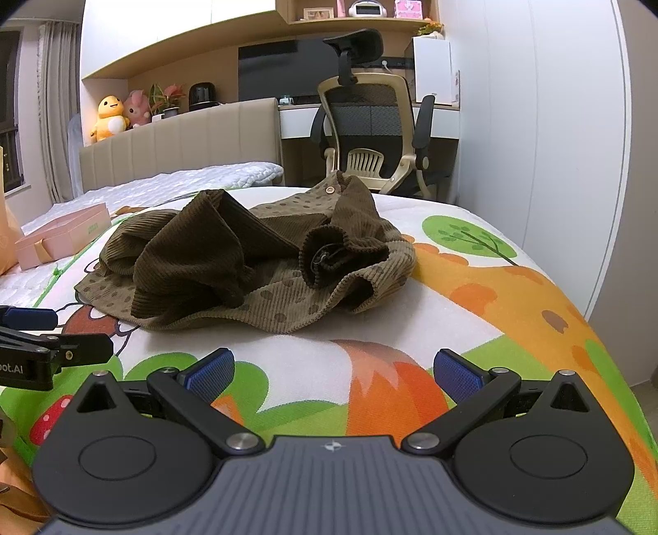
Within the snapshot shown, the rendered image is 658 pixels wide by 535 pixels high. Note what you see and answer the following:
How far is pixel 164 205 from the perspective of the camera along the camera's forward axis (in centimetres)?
61.5

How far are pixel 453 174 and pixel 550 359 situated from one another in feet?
5.06

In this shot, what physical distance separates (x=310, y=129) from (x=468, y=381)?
153.4 cm

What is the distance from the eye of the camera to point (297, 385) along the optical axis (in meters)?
0.19

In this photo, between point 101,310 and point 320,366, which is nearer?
point 320,366

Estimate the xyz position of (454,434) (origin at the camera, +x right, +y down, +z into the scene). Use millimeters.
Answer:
(27, 34, 57)

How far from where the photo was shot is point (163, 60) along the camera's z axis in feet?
4.87

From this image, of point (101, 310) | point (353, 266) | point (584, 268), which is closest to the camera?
point (353, 266)

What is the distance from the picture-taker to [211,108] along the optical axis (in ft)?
4.35

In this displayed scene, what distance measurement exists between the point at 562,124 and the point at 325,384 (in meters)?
0.82

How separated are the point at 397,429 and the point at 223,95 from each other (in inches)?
86.11

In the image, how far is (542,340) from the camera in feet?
0.64

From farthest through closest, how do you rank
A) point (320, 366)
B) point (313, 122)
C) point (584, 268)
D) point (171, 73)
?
point (171, 73), point (313, 122), point (584, 268), point (320, 366)

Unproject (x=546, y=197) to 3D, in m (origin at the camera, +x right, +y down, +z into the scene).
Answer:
(0.596, -0.229, 0.682)

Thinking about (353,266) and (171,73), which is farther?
(171,73)

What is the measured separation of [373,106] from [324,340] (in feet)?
4.56

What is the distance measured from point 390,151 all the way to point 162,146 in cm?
121.9

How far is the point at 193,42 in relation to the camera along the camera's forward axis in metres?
1.33

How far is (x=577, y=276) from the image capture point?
566 mm

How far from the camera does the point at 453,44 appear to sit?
116.5 cm

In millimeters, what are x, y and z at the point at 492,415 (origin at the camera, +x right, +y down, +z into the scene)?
(42, 36, 67)

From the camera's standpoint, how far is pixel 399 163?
121.5cm
